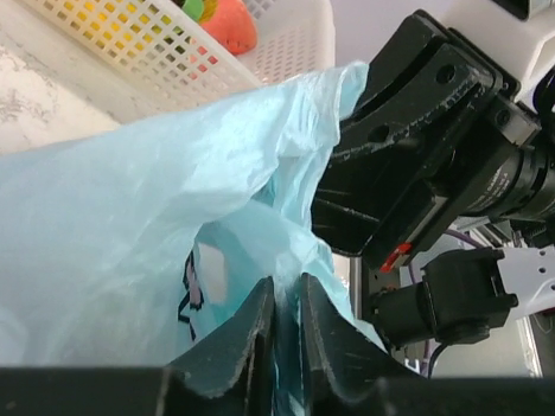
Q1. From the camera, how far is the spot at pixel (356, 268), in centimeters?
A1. 54.5 centimeters

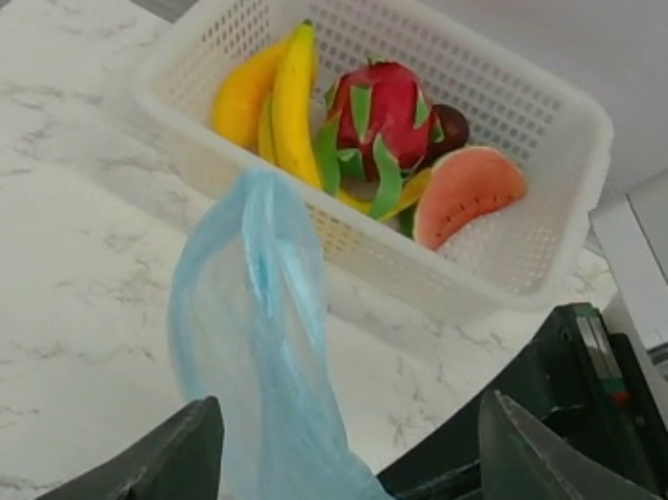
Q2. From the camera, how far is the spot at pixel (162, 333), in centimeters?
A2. 55.8 centimeters

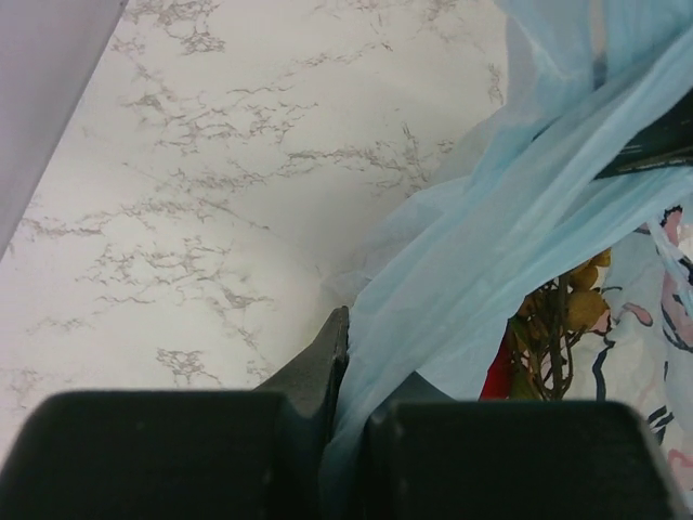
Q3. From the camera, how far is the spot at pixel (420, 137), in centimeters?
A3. 38.3 centimeters

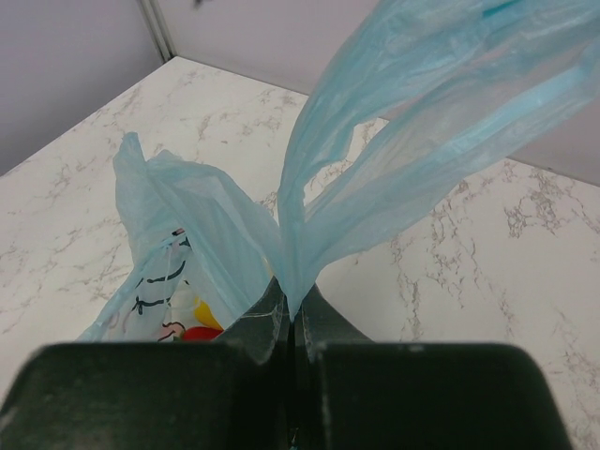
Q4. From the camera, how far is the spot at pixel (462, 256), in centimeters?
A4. 44.1 centimeters

